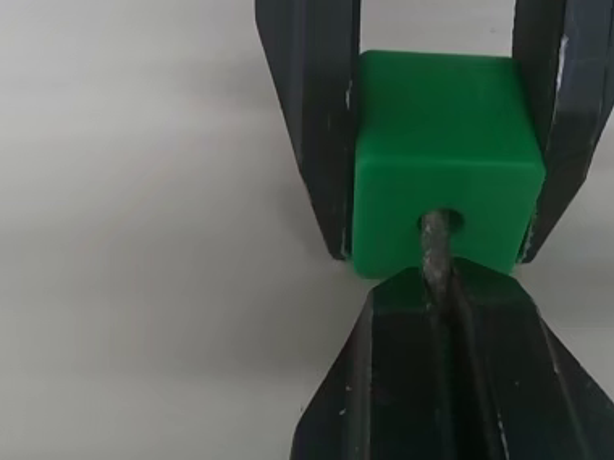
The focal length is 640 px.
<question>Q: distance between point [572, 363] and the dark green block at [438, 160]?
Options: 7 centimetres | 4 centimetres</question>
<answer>4 centimetres</answer>
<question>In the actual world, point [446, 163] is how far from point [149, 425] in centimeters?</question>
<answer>6 centimetres</answer>
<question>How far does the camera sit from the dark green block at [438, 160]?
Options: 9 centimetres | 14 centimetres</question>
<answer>9 centimetres</answer>
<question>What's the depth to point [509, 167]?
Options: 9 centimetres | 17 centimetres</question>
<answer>9 centimetres</answer>
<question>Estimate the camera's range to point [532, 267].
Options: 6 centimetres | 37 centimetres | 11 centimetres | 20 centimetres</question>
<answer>11 centimetres</answer>
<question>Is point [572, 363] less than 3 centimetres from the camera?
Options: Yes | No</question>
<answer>No</answer>
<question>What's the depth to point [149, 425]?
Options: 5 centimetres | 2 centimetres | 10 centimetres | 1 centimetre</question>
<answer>10 centimetres</answer>
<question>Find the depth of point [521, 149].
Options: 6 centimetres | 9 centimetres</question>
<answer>9 centimetres</answer>
